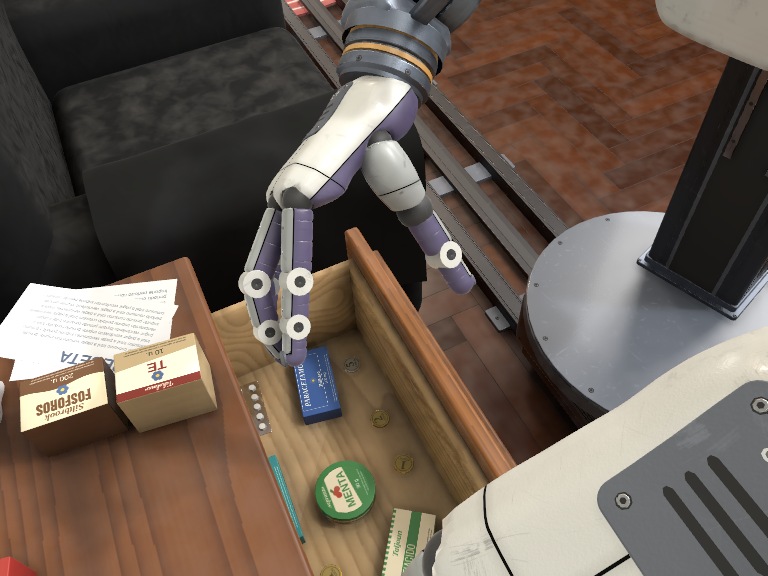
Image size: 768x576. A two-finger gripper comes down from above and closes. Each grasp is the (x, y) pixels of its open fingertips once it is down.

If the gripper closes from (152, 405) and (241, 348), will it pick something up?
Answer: No

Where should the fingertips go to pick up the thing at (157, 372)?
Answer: [[117, 410], [219, 378]]

